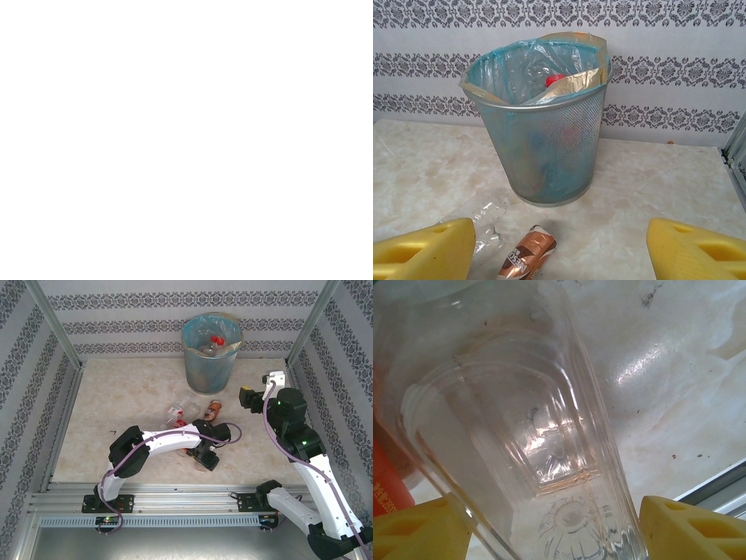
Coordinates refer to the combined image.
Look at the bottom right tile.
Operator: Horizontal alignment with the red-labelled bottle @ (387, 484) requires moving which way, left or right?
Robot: Left
